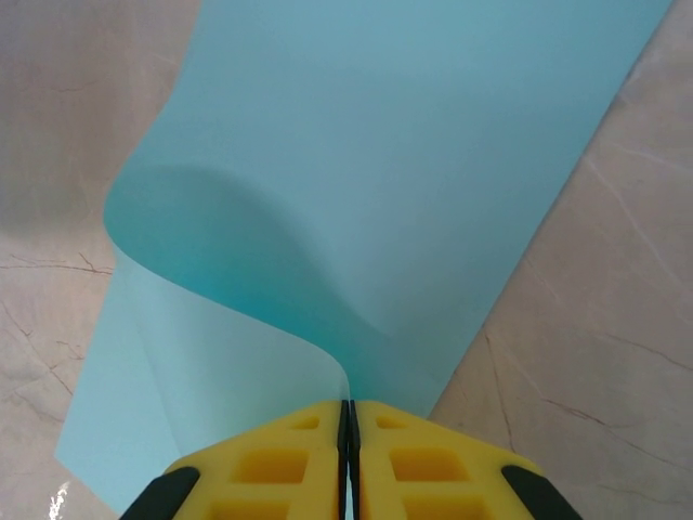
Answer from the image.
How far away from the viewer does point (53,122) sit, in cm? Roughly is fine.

13 cm or so.

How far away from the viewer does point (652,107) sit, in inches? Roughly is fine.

3 in.

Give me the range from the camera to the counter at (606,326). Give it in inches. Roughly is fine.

Somewhere near 3 in.

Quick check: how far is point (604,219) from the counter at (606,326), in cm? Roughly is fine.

About 2 cm apart.

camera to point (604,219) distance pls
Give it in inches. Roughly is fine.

Maybe 3 in.

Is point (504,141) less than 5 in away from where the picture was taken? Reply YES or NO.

YES

